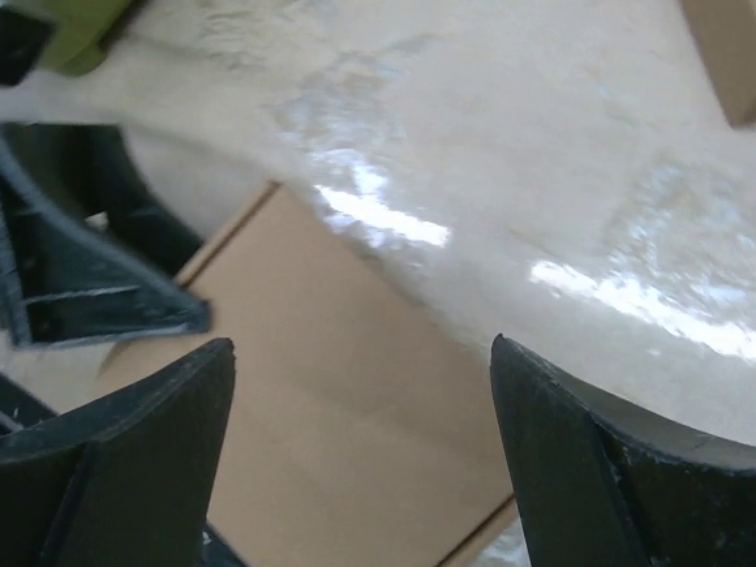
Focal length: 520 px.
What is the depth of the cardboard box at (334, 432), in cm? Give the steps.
Real span ≈ 18.6 cm
Edges: (181, 275), (464, 565)
Span in the image = √((464 − 181)² + (565 − 275)²) = 405 px
Depth = focal length × real span ÷ span in the image = 520 × 18.6 ÷ 405 = 23.9 cm
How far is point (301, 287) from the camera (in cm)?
23.1
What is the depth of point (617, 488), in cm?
7.4
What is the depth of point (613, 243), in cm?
26.3
